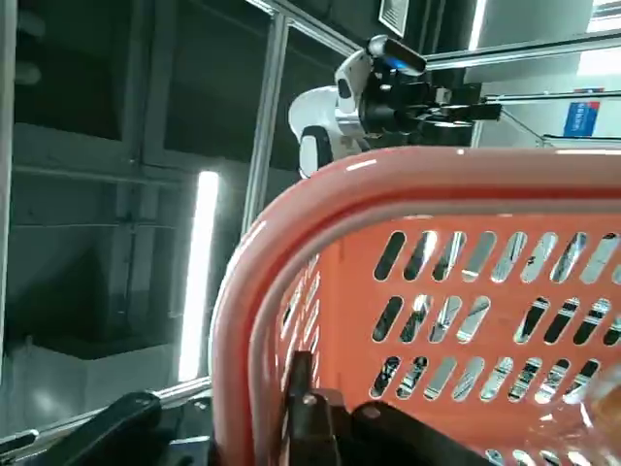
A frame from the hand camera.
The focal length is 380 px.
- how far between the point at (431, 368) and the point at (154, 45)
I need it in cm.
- approx. 292.6 cm
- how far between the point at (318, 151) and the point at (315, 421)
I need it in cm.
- approx. 51.7 cm
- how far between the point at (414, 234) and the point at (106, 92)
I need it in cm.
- approx. 274.9 cm
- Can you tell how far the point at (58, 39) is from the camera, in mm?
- approx. 2185 mm
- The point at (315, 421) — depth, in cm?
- approx. 9.6 cm
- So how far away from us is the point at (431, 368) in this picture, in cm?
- approx. 23.0 cm
